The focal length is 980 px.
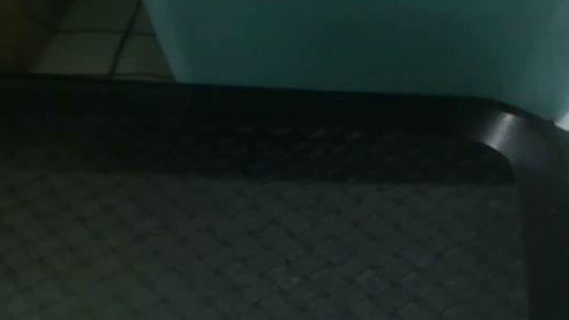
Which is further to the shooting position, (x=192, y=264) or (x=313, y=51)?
(x=313, y=51)

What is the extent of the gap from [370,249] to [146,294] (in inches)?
3.10

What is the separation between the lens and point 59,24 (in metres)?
0.49

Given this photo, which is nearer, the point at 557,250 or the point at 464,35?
the point at 557,250

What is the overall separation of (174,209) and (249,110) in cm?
6.3

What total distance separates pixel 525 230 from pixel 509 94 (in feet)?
0.25

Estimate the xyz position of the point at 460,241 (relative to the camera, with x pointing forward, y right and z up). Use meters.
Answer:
(0.349, 0.063, -0.029)

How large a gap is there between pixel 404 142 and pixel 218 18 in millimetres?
88

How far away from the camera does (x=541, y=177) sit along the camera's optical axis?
364 millimetres

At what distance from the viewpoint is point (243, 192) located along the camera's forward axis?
0.38 metres

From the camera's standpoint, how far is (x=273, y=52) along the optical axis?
0.40 m

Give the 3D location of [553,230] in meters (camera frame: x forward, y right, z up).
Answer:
(0.332, 0.093, -0.024)

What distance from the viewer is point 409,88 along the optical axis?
0.41 metres

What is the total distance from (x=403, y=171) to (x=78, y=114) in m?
0.14

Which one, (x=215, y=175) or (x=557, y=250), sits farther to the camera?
(x=215, y=175)

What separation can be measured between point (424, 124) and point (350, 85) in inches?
1.41

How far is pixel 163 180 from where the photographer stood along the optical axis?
385 mm

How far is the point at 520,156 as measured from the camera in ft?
1.25

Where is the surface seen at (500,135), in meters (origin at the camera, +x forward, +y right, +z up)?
(0.389, 0.087, 0.010)

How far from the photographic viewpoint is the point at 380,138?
15.86 inches

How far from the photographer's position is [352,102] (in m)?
0.41
